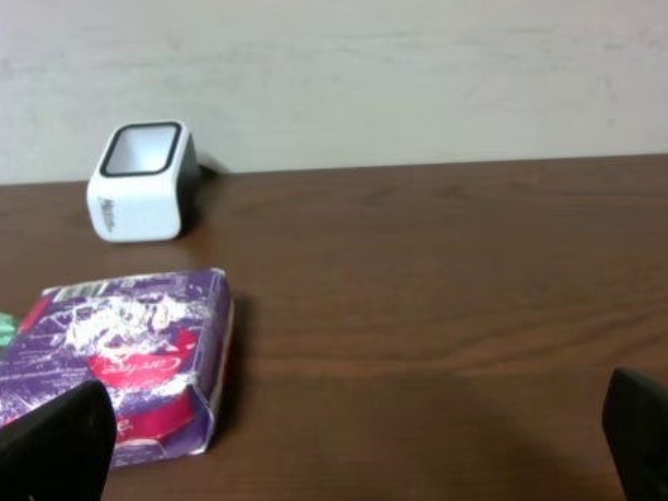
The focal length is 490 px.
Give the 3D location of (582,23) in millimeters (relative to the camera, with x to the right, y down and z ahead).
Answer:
(277, -252, 525)

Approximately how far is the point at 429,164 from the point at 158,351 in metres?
0.435

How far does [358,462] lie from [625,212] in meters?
0.384

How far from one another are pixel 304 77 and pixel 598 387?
43.7cm

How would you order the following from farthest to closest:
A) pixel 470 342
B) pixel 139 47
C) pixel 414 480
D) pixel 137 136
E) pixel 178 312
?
pixel 139 47, pixel 137 136, pixel 470 342, pixel 178 312, pixel 414 480

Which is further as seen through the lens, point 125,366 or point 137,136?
point 137,136

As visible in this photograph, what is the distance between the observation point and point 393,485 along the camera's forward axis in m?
0.256

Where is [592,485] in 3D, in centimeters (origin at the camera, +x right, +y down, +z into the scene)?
(13.4, 12.1, 24.8)

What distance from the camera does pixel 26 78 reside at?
0.577 m

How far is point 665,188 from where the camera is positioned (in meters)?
0.519

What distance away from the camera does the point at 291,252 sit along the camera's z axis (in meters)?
0.458

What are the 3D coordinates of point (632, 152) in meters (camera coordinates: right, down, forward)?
(0.377, -0.124, 0.599)

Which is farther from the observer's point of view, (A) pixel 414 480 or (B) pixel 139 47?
(B) pixel 139 47

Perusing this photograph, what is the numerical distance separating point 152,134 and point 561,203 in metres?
0.437

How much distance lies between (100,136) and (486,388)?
0.542 meters

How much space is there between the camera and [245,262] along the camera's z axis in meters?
0.448

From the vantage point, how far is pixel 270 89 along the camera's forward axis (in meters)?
0.572

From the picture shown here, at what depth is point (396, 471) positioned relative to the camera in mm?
263

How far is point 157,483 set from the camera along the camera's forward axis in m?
0.269

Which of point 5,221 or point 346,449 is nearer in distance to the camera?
point 346,449

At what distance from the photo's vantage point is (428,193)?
21.42 inches

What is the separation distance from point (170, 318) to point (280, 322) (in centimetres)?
10.0

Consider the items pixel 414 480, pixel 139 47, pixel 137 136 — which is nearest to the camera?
pixel 414 480
